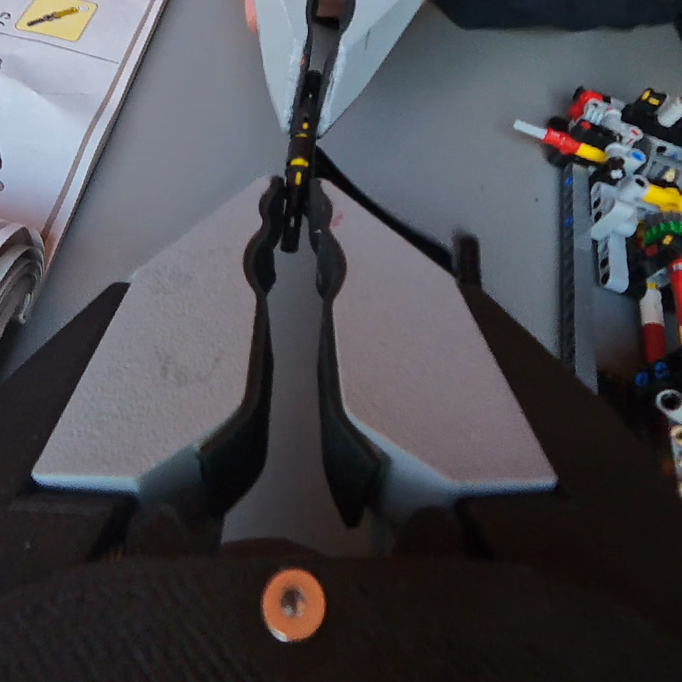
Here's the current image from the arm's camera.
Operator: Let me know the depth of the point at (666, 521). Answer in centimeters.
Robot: 6.9 cm
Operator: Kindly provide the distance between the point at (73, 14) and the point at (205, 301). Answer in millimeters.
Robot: 206 mm
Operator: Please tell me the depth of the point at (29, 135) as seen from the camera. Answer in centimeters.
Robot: 17.8 cm
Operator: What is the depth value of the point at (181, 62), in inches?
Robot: 8.6 in
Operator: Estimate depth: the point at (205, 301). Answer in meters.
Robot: 0.090 m
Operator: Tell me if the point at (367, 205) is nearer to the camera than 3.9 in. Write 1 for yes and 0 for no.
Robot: 0
